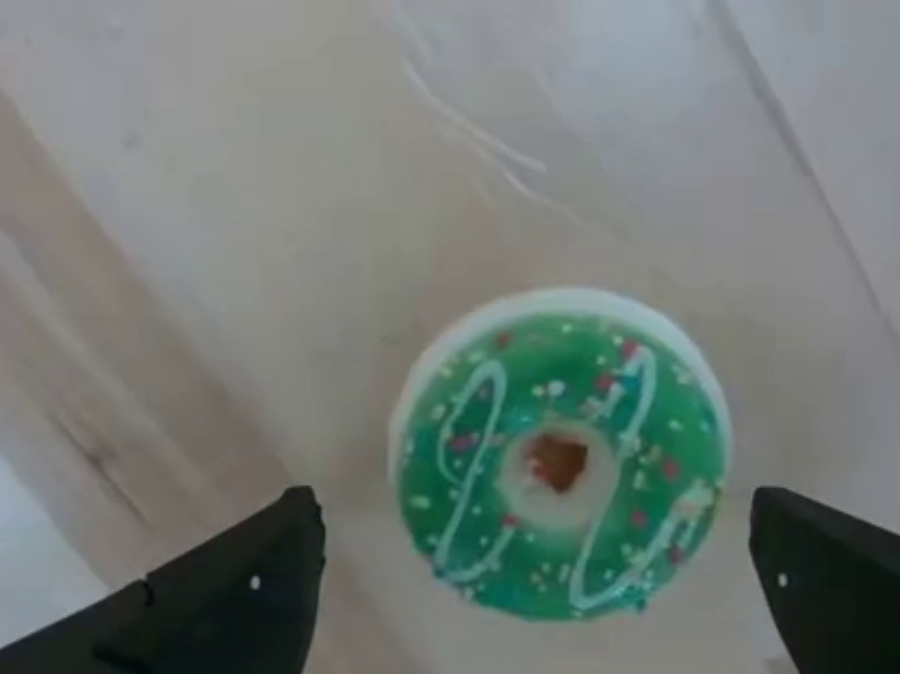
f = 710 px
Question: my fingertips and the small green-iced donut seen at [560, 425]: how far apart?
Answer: 0.7 in.

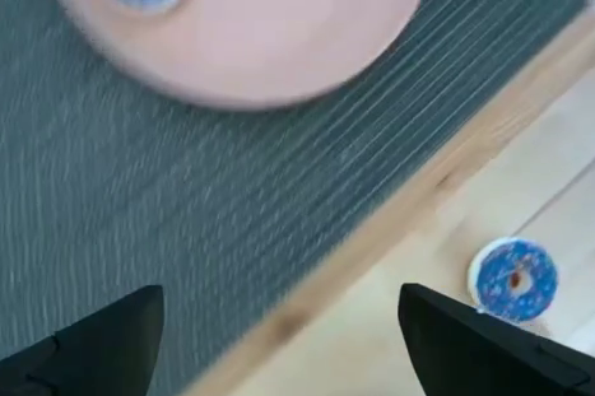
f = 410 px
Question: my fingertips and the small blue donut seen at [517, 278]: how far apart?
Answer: 7.7 in.

